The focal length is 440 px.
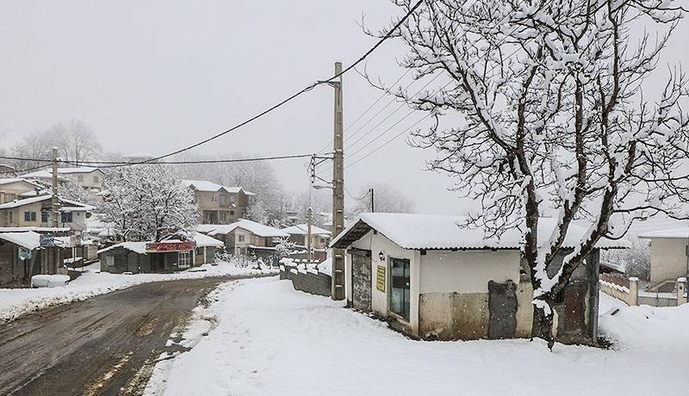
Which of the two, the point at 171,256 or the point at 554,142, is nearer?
the point at 554,142

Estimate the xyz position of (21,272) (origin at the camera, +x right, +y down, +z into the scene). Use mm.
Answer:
(-17940, 4144, 24688)

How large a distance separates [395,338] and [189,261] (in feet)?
108

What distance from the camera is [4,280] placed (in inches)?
942

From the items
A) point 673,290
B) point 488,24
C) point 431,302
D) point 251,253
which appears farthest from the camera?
point 251,253

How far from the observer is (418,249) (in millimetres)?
11602

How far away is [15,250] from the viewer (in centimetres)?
2447

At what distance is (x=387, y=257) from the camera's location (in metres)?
14.0

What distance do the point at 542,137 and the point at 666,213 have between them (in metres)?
2.82

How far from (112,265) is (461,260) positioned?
33.7m

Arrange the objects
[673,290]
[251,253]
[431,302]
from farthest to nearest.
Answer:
1. [251,253]
2. [673,290]
3. [431,302]

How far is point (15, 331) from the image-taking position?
13.1 metres

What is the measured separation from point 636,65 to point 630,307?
1211 centimetres

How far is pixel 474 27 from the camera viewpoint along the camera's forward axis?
9664 mm

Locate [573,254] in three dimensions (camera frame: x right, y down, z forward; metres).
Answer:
(5.09, 1.26, 9.88)

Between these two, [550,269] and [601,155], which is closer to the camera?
[601,155]

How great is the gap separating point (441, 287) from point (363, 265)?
13.8ft

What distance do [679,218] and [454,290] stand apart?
5574 millimetres

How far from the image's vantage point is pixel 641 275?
38781 mm

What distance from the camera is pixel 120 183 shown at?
4006 centimetres

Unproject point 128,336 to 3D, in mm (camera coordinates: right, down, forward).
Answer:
(-6174, 3956, 12703)

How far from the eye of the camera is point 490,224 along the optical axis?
14625 millimetres

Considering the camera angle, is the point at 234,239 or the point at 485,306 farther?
the point at 234,239
